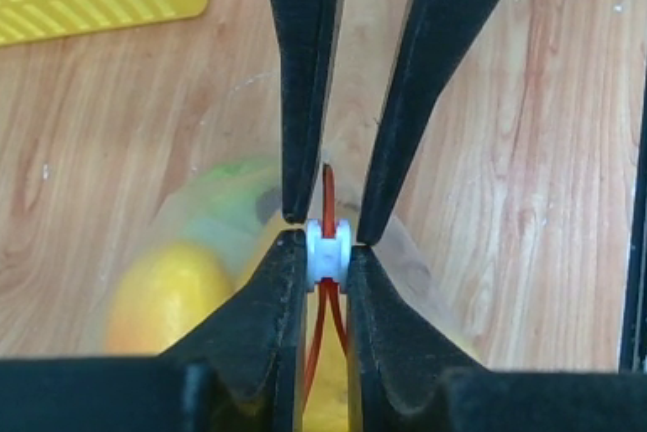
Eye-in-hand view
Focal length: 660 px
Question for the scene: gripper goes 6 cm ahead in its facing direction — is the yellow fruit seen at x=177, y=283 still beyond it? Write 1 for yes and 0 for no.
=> 0
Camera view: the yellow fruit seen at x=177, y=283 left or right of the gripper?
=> Left, judging by the image.
